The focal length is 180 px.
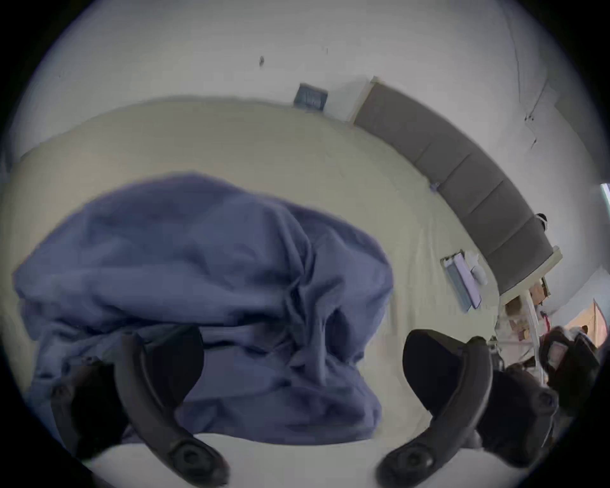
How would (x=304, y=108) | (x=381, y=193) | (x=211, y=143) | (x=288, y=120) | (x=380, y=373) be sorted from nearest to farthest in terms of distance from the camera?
(x=380, y=373), (x=211, y=143), (x=381, y=193), (x=288, y=120), (x=304, y=108)

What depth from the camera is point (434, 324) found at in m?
0.23

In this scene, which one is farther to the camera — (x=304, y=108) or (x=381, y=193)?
(x=304, y=108)

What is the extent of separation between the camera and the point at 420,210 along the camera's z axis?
431 mm

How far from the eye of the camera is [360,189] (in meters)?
0.36

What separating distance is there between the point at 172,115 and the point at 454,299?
83.0cm

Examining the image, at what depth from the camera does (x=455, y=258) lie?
378mm

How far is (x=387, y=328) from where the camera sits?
0.19m

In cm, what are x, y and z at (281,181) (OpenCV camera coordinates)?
(-3.9, -10.1, 27.4)

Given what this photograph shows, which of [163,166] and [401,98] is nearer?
[163,166]

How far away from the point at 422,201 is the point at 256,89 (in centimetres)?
84.1

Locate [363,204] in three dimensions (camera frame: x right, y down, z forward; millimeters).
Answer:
(110, -78, 327)

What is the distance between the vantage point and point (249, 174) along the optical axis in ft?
0.84

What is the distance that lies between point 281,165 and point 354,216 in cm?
15.8

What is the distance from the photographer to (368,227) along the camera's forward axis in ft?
0.95

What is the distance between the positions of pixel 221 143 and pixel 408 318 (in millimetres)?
435

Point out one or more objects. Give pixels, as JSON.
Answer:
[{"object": "crumpled blue short-sleeved shirt", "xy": [198, 264]}]

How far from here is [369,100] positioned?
0.74 m
